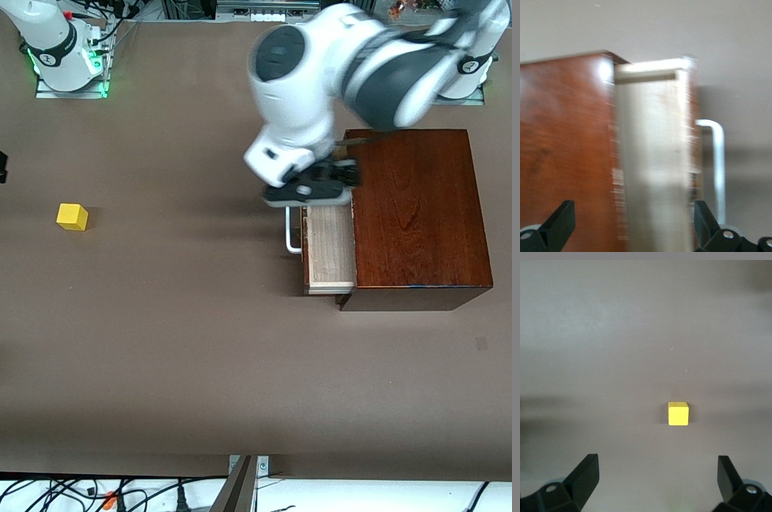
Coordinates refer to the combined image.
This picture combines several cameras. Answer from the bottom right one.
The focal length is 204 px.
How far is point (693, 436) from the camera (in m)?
0.580
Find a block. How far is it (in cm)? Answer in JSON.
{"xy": [677, 414], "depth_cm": 51.6}
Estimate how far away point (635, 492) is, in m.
0.620
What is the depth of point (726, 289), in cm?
49.7
